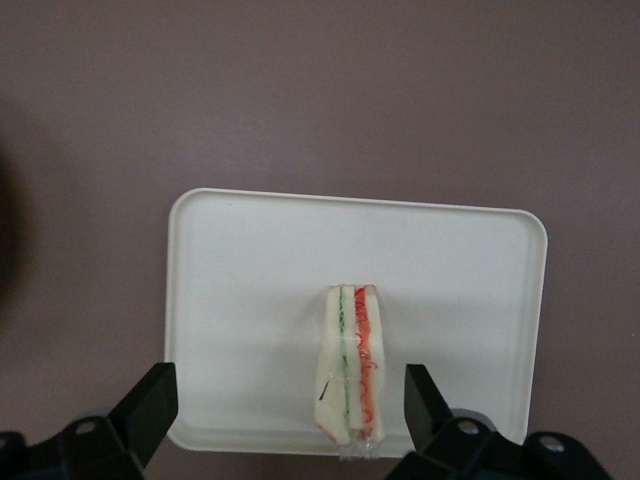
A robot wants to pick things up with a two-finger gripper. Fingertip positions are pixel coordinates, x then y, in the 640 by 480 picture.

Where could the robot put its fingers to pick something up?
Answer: [[309, 370], [391, 372]]

